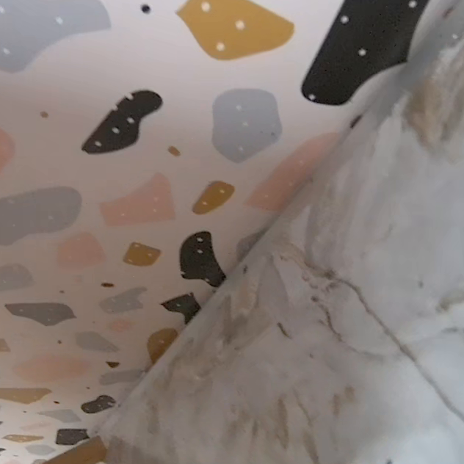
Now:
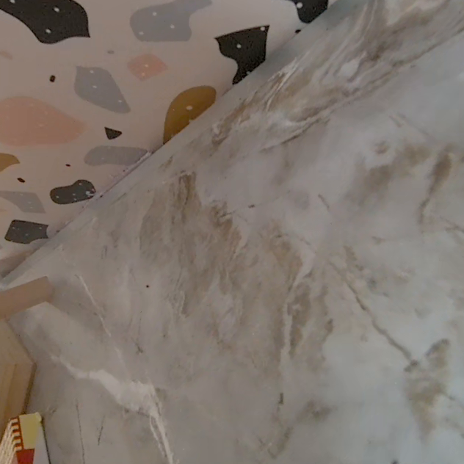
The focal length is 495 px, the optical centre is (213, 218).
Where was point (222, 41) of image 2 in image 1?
[166, 304]
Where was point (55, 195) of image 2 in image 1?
[85, 408]
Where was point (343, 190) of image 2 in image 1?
[220, 435]
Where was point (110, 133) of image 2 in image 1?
[111, 364]
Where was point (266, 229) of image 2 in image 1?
[190, 458]
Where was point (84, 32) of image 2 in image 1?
[72, 316]
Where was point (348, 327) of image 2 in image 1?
out of view
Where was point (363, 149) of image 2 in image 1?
[226, 406]
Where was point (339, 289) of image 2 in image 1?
out of view
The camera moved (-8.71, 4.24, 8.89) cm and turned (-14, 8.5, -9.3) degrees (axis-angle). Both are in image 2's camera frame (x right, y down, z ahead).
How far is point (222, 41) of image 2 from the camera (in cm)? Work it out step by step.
Match in image 1: (166, 304)
Lens distortion: small, but non-square pixels can throw off triangulation
Depth by eye ≈ 23.6 cm
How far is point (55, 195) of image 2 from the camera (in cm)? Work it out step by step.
Match in image 1: (85, 408)
Lens distortion: small, but non-square pixels can throw off triangulation
Depth by eye ≈ 38.7 cm
